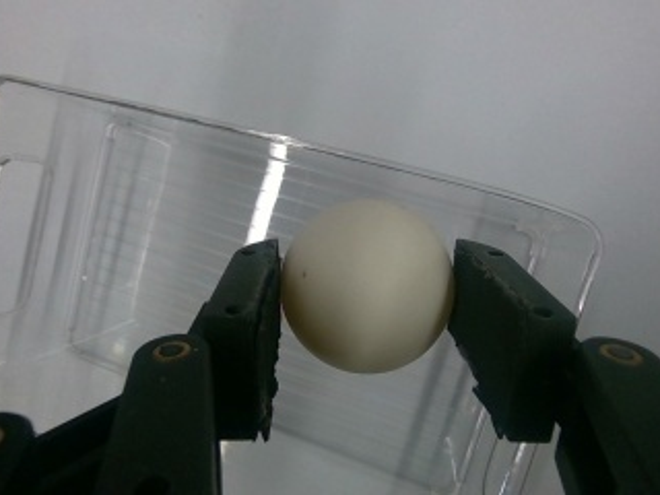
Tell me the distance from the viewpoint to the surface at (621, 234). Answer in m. 0.211 m
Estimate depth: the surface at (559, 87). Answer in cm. 21.2 cm
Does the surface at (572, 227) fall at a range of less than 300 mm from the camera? Yes
